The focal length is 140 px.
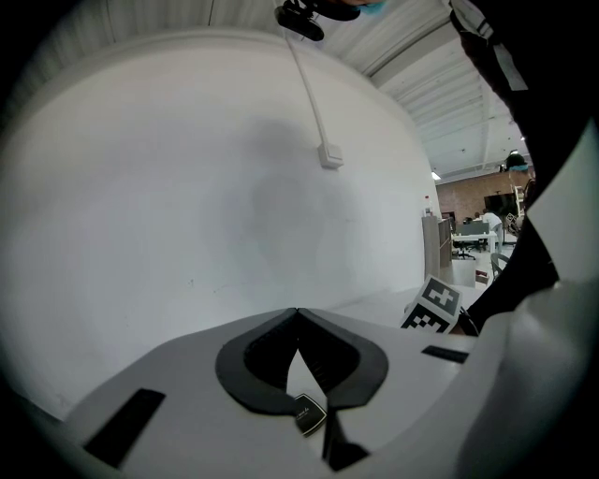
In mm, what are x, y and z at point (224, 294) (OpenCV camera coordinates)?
(-210, 153, 355)

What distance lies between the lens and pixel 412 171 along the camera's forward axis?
37.49 inches

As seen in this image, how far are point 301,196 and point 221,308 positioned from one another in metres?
0.426

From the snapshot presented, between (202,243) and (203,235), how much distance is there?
2.3 cm

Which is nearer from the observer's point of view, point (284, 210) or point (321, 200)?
point (284, 210)

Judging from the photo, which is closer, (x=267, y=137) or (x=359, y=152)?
(x=267, y=137)

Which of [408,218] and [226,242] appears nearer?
[226,242]

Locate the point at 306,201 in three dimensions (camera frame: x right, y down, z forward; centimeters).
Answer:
(2.5, -13.0, 47.0)

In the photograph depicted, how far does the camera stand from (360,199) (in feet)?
1.956

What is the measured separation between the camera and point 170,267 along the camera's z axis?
0.294 meters

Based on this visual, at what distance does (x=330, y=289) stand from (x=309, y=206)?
12.54 inches

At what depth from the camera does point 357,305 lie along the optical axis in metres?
0.532

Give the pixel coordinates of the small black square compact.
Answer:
(306, 413)

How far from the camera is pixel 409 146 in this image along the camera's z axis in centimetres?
101.7

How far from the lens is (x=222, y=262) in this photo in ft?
1.166

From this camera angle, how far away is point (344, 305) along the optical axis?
0.541 meters

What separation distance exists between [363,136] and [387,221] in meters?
0.497

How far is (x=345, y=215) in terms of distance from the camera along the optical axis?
55.0cm
